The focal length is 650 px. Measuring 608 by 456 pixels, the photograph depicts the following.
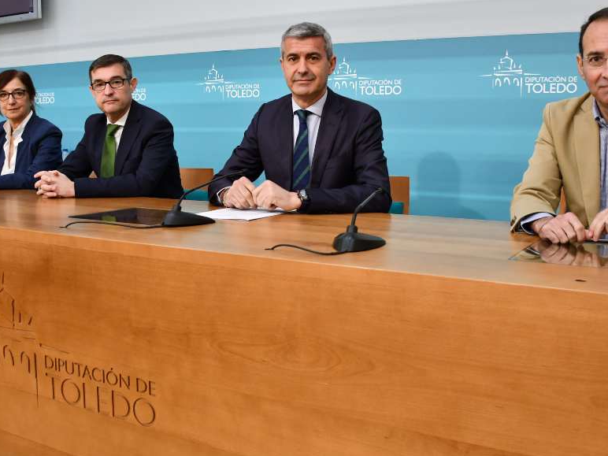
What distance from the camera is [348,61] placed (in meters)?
3.54

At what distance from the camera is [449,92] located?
3302 millimetres

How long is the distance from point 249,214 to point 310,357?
76 centimetres

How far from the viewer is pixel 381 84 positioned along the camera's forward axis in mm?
3468

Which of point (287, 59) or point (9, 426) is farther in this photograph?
point (287, 59)

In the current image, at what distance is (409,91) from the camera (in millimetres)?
3404

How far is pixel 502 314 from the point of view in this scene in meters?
0.92

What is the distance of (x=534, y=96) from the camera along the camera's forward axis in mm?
3093

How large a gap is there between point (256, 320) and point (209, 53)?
316 cm

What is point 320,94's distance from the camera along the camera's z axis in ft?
7.92

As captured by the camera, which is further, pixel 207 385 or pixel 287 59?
pixel 287 59

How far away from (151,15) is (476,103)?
218cm

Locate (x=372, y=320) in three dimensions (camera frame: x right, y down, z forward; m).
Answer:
(0.10, 0.14, 1.02)

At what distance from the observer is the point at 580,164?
1.85m

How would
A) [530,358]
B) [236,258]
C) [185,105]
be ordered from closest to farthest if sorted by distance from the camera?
[530,358] → [236,258] → [185,105]

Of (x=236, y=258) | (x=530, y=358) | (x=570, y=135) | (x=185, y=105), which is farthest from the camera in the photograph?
(x=185, y=105)

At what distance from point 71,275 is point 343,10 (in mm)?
2614

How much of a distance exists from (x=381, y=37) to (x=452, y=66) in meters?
0.42

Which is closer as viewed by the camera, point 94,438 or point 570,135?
point 94,438

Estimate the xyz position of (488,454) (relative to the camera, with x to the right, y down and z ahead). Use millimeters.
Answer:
(260, 319, 942)

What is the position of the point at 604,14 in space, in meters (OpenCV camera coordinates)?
(0.82, -0.58, 1.78)

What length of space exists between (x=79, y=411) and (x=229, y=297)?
1.52 ft

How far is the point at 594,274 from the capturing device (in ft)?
3.19
